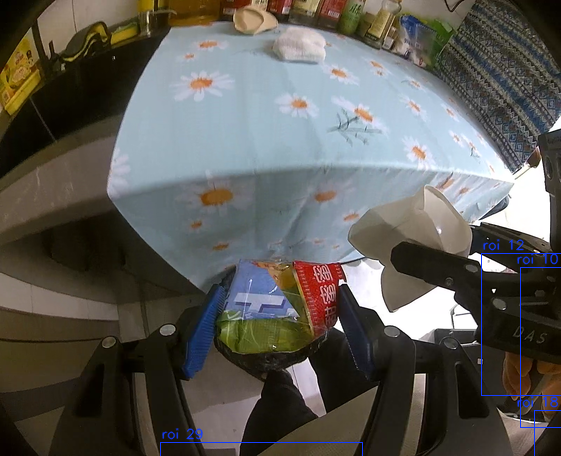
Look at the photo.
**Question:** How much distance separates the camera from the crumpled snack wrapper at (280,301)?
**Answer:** 10.0 cm

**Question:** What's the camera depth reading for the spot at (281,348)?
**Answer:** 9.5 cm

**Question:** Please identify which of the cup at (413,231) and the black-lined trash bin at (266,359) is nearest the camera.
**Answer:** the cup

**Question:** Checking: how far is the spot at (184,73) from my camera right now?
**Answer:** 17.2 cm

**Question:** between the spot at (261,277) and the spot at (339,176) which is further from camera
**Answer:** the spot at (339,176)

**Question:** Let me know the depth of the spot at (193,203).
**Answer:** 15.9 cm

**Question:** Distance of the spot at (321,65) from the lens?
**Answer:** 23.0 cm

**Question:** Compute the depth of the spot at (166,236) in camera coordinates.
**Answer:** 19.6 cm

